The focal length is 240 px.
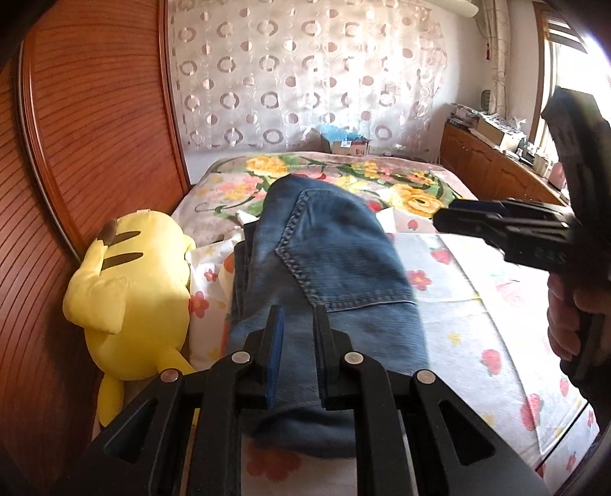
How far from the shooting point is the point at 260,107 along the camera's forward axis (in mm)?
1580

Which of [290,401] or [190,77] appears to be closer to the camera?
[290,401]

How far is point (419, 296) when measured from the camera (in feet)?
0.786

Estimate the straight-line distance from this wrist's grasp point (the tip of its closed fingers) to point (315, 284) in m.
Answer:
0.065

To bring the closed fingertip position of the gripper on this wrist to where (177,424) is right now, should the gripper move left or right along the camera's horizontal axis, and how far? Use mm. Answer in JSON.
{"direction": "left", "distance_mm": 37}

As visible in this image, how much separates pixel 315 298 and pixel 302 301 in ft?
0.037

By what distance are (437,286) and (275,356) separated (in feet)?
0.796

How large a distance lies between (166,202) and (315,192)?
828mm

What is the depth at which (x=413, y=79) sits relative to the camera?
1.366 metres

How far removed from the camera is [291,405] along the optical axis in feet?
0.352

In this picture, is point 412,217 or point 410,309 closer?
point 410,309

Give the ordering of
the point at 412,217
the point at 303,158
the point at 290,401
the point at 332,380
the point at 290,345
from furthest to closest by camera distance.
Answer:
the point at 303,158
the point at 412,217
the point at 290,345
the point at 290,401
the point at 332,380

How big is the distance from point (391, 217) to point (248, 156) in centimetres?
87.5

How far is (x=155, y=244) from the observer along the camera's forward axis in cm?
41.6

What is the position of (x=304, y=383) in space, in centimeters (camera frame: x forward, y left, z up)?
(12.1, -0.2, -7.5)

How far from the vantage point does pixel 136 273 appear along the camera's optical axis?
0.348 meters

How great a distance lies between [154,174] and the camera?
731 mm

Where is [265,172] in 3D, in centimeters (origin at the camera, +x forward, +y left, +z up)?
(105.3, 16.4, 38.3)

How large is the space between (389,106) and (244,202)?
1.601 meters

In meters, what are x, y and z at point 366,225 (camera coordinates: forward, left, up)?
(0.236, -0.069, 0.029)

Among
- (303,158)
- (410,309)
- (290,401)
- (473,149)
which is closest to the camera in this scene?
(290,401)

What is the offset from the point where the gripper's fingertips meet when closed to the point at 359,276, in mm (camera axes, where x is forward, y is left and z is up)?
(70, -52, 15)

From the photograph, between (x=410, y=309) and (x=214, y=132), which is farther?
(x=214, y=132)

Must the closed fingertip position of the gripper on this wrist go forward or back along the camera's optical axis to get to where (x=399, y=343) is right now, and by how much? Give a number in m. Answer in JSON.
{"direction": "forward", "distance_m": 0.022}

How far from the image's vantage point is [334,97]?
5.133ft

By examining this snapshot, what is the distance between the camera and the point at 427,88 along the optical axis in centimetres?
140.0

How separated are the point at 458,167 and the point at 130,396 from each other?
7.796 ft
